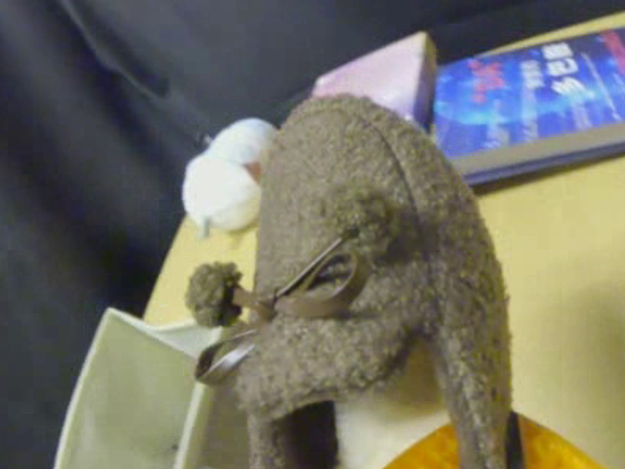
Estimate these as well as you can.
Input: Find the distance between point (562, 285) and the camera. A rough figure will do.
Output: 36 centimetres.
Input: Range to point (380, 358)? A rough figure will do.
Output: 12 centimetres.
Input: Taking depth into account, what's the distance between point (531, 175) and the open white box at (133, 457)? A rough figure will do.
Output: 48 centimetres.
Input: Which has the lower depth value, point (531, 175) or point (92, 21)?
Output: Point (531, 175).
